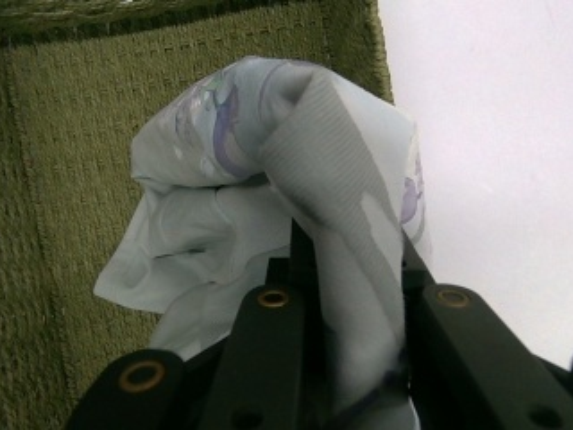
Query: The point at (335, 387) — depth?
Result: approx. 7.5 cm
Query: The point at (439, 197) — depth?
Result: approx. 32.3 cm
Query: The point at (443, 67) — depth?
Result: approx. 32.2 cm
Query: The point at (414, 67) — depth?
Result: approx. 32.1 cm
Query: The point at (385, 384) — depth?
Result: approx. 7.4 cm
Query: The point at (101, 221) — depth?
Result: approx. 30.5 cm
